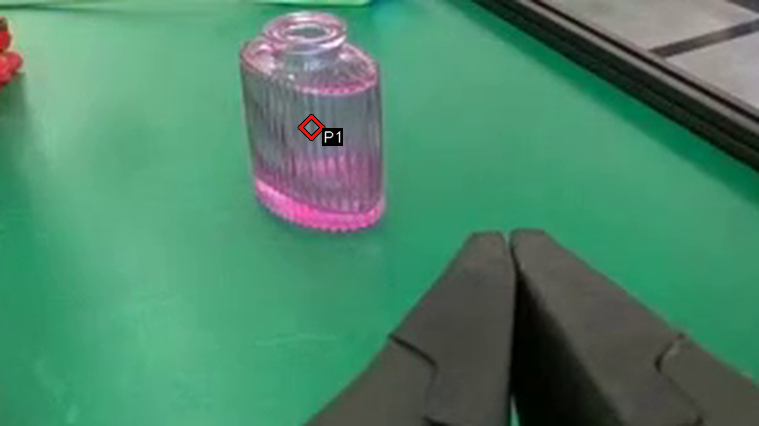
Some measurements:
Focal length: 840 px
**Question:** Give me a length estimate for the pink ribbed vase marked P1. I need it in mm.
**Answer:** 93 mm

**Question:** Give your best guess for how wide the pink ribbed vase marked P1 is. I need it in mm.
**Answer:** 57 mm

